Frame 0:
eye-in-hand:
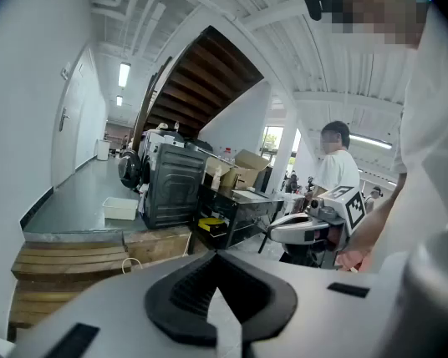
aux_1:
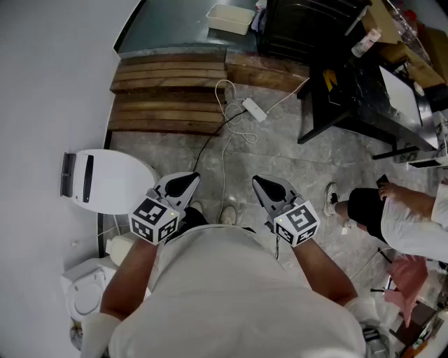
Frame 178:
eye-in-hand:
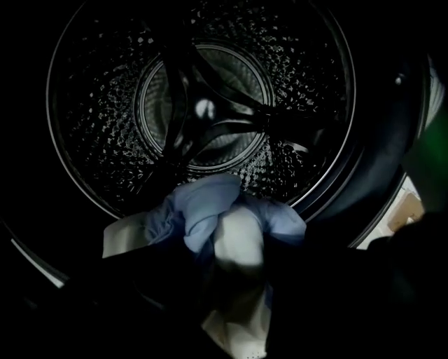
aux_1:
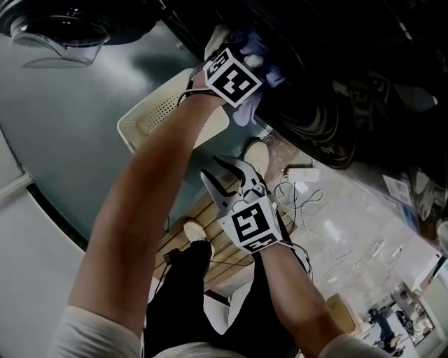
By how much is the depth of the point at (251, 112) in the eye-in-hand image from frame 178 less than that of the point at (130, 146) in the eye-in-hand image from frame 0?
7.0ft

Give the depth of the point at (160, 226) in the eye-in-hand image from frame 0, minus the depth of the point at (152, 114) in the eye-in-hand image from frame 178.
2.9ft

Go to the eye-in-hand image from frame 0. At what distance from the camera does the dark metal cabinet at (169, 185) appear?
approximately 3.7ft

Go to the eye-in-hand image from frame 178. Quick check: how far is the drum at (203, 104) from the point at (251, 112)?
approximately 0.6ft

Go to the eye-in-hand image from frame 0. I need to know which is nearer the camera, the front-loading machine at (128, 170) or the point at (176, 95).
the front-loading machine at (128, 170)

